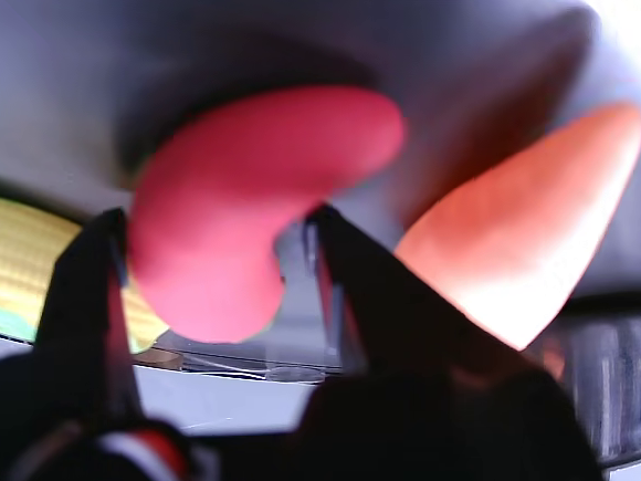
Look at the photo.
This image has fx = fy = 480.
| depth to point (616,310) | 23.8 cm. |
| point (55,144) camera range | 10.5 cm. |
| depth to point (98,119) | 9.6 cm. |
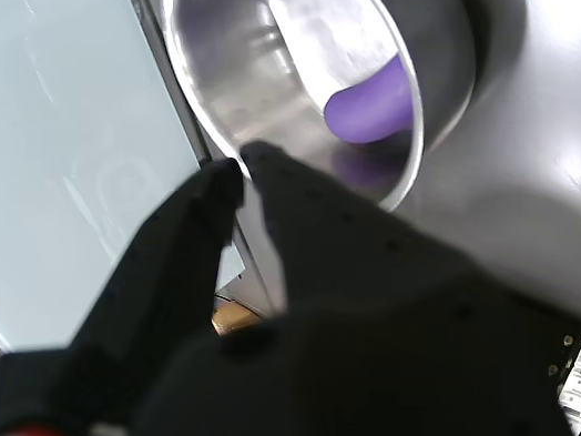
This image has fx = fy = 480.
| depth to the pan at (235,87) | 36.7 cm. |
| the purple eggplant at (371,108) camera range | 32.3 cm. |
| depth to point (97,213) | 54.1 cm. |
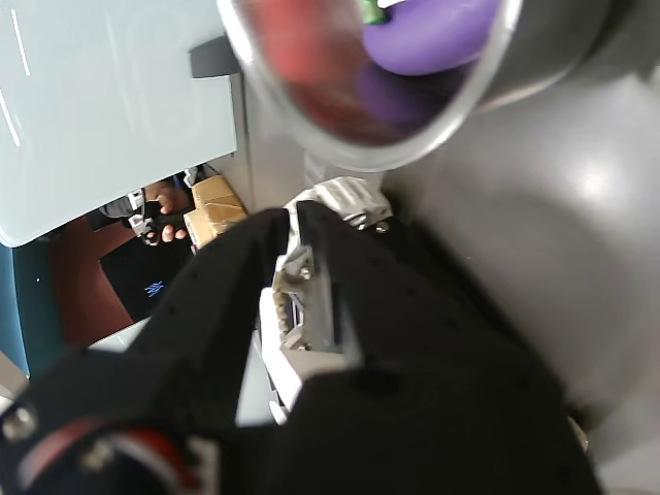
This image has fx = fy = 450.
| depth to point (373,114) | 20.8 cm. |
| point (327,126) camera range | 20.6 cm. |
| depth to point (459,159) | 26.4 cm. |
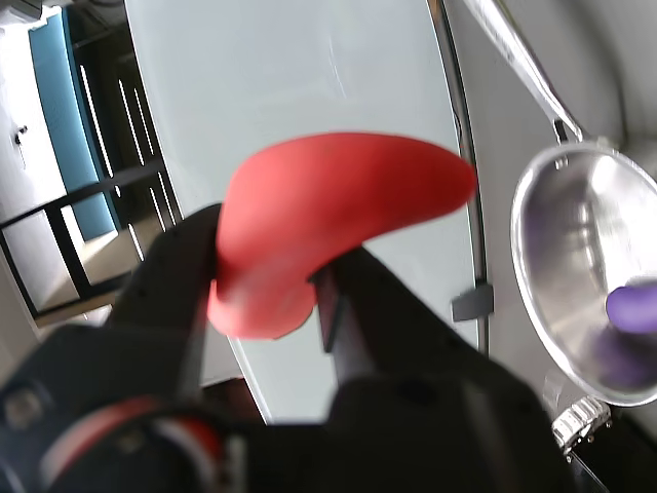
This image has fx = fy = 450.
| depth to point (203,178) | 51.2 cm. |
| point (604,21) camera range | 26.1 cm. |
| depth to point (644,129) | 27.0 cm. |
